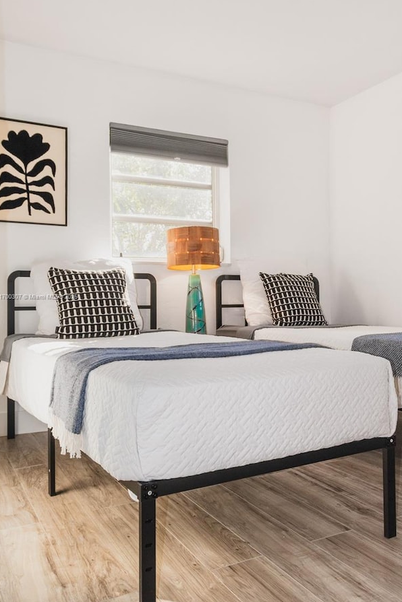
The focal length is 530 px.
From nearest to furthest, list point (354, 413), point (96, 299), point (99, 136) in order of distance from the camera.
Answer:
point (354, 413) → point (96, 299) → point (99, 136)

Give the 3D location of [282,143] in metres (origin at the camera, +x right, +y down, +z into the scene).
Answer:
(0.67, -1.30, 4.32)

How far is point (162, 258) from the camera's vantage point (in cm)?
391

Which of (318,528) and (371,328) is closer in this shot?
(318,528)

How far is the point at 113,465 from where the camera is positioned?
142 cm

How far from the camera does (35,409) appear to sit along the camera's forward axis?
2294 mm

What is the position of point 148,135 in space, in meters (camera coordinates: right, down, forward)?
(-0.38, -1.18, 3.75)

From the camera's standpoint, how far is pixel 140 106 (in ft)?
12.3

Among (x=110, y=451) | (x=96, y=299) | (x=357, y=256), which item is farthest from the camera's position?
(x=357, y=256)

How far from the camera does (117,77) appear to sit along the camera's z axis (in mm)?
3656

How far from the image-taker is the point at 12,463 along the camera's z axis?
2.71m

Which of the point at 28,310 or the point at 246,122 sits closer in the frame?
the point at 28,310

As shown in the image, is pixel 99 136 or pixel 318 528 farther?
pixel 99 136

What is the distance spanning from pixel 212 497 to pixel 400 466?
98cm

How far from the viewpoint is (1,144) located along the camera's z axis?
10.8ft

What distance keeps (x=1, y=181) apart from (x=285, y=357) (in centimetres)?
231

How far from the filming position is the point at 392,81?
3.91 meters

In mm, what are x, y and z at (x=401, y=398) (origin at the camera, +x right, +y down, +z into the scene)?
(931, 452, 2441)

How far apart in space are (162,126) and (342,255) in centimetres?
183

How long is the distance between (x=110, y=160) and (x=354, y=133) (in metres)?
2.00

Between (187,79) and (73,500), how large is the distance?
9.98 feet

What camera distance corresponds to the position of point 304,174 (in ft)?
14.5

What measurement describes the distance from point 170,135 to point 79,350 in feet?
7.49
